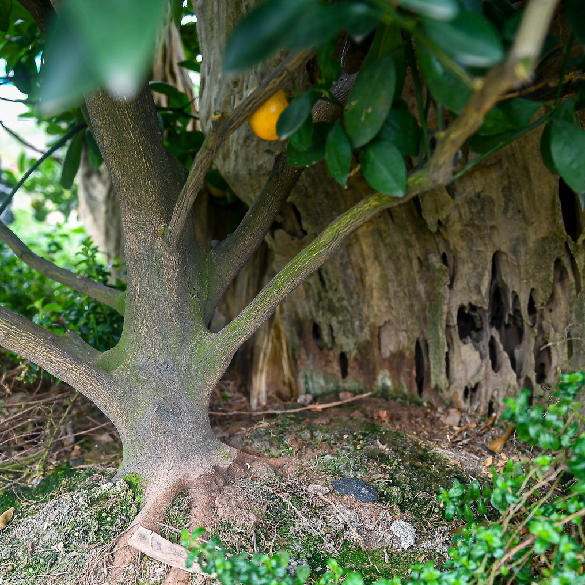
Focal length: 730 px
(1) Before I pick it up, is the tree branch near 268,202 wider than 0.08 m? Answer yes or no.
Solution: no
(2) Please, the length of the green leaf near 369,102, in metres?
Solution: about 0.100 m
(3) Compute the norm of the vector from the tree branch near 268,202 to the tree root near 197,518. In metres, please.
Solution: about 0.497 m
